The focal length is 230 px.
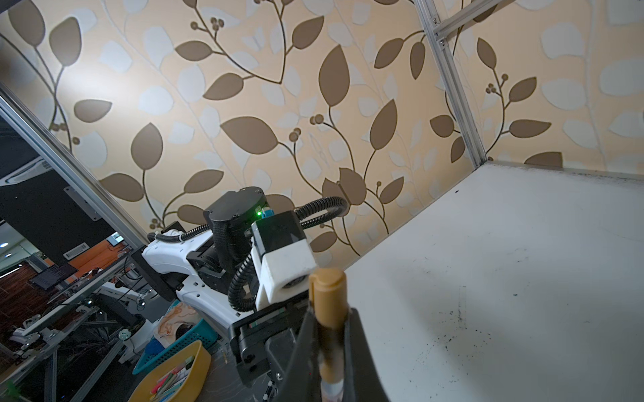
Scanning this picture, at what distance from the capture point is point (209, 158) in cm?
63.5

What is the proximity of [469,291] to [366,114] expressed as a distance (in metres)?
0.52

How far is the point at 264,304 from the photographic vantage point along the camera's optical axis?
0.610ft

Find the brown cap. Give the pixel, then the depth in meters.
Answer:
(329, 295), 0.079 meters

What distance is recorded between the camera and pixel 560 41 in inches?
17.96

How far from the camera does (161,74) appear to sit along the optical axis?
0.57 metres

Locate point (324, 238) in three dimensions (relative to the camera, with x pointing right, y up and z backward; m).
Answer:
(-0.020, -0.137, -0.764)

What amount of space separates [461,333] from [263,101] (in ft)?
2.22

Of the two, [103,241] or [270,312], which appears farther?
[103,241]

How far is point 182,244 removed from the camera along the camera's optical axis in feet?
1.15

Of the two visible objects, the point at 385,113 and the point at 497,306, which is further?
the point at 385,113

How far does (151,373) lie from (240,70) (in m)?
0.90

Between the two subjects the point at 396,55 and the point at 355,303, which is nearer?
the point at 355,303

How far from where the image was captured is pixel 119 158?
58.9 centimetres

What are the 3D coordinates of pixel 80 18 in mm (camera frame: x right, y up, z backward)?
(-570, 377, -514)

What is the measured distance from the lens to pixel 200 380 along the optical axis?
0.62 m

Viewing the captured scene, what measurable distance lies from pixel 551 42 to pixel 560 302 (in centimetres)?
48.3

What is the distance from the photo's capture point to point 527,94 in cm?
56.5
